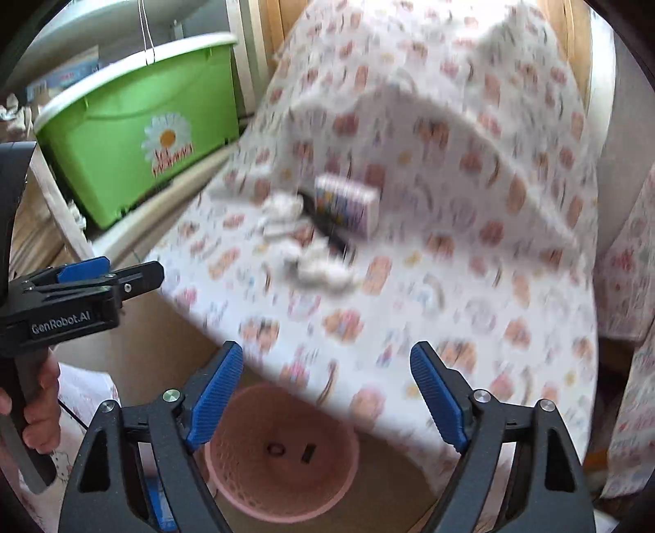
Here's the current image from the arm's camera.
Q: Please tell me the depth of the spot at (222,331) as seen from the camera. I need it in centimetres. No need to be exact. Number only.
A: 21
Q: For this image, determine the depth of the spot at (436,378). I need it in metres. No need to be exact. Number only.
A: 0.08
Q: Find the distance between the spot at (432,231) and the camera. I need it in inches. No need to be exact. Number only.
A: 10
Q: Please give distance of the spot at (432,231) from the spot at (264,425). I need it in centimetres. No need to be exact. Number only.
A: 49
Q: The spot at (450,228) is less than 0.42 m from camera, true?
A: Yes
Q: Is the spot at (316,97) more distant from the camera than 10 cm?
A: Yes
